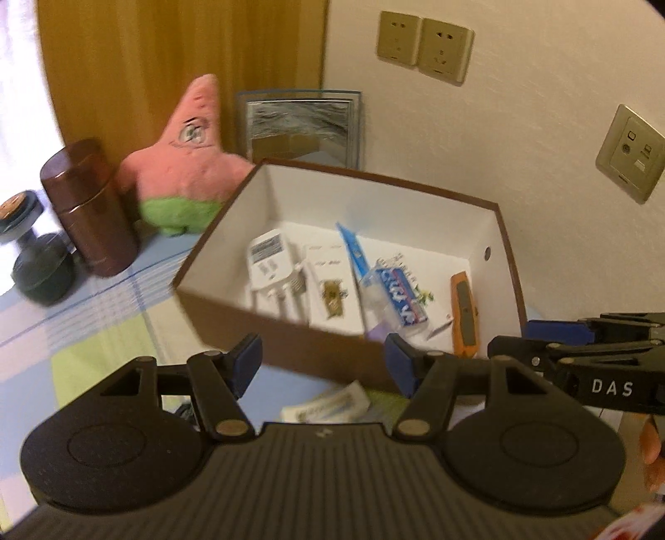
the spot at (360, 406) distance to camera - 11.2 inches.
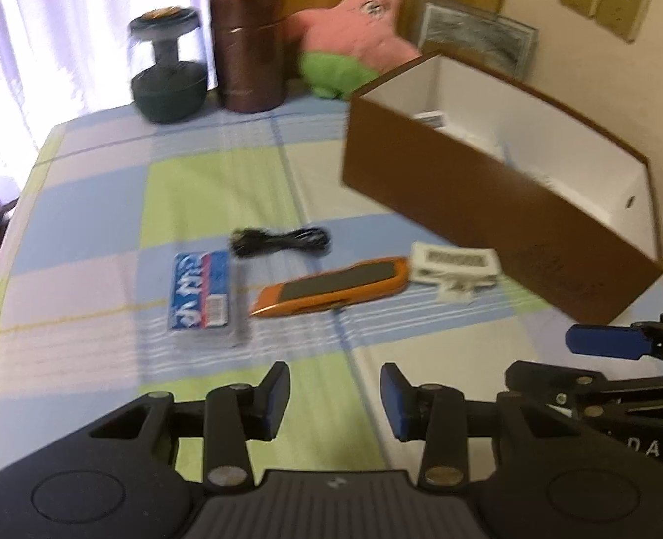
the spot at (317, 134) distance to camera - 18.9 inches.
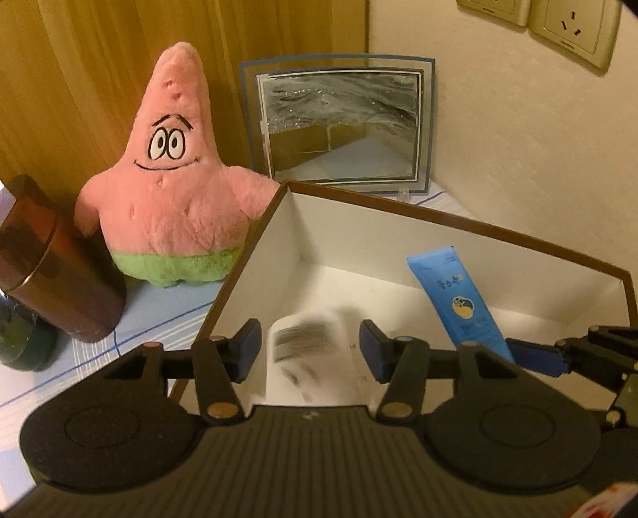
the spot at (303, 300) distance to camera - 11.8 inches.
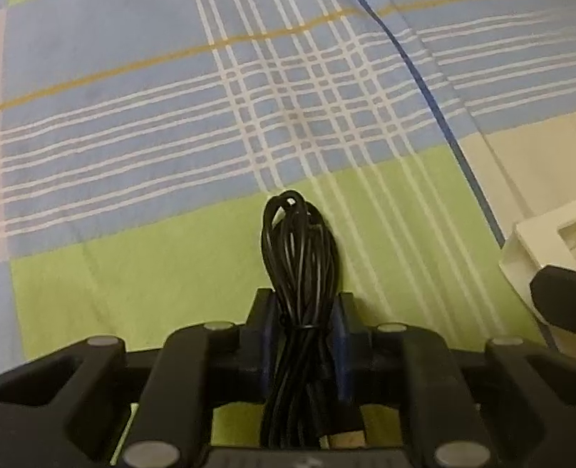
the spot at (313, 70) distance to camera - 8.5 inches.
